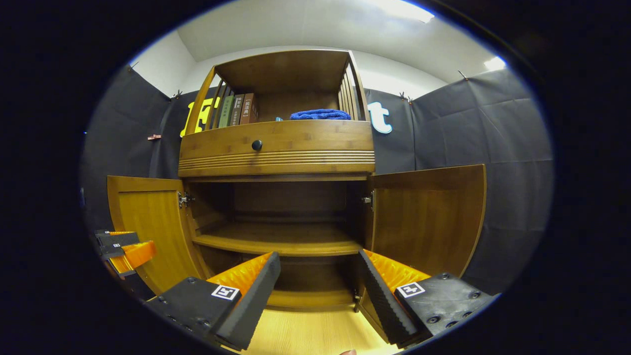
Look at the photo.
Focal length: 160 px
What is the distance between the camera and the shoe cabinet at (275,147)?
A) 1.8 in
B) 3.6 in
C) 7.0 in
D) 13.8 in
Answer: D
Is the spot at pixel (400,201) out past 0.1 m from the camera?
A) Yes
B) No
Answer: A
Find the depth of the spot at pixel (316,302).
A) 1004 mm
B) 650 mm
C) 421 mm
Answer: C
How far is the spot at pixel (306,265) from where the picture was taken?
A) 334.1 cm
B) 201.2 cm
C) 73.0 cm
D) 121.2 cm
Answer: C
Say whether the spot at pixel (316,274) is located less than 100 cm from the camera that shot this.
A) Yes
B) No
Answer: A
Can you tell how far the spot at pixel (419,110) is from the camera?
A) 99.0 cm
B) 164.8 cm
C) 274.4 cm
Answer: A
